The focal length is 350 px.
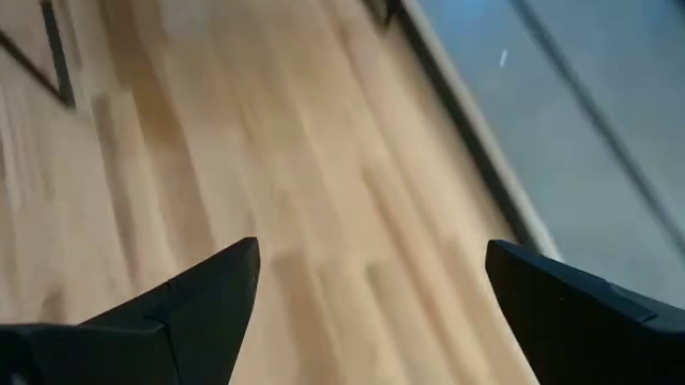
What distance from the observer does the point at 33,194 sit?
0.352 m

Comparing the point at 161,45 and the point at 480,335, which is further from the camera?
the point at 161,45

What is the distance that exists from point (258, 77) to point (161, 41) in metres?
0.132

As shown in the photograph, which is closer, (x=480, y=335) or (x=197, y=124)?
(x=480, y=335)

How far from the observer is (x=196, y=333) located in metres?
0.068

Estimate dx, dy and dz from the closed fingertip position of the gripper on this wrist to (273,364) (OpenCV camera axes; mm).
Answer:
(-84, 148, 224)

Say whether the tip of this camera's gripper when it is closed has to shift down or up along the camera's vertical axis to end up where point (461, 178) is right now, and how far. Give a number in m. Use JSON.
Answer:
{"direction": "up", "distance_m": 0.036}

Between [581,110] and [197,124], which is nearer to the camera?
[197,124]

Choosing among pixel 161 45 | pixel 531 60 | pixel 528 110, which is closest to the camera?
pixel 161 45

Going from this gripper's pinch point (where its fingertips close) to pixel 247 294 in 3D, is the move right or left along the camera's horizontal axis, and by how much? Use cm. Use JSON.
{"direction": "left", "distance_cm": 3.8}

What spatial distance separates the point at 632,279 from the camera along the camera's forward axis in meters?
1.389

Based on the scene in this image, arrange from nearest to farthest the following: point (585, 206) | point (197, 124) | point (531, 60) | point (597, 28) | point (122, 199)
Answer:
point (122, 199), point (197, 124), point (585, 206), point (531, 60), point (597, 28)

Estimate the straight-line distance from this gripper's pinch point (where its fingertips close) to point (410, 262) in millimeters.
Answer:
290

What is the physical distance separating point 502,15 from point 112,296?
2059 mm

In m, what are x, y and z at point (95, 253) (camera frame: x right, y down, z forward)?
(-0.253, 0.062, 0.342)

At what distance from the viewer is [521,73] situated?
5.502ft

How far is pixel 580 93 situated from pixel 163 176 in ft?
6.342

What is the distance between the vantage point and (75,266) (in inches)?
13.19

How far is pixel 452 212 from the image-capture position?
415mm

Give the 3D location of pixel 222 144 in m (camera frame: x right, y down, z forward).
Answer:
(-0.148, -0.055, 0.401)

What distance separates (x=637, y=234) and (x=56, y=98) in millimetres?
1920

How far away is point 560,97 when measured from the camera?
5.448 feet

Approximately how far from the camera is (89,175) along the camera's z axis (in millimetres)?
366

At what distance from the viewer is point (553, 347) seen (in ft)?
0.259

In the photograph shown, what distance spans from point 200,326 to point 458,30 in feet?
6.330

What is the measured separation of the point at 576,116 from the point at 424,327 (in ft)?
5.563

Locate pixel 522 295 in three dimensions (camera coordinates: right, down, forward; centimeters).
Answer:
(4.5, 2.7, 8.9)
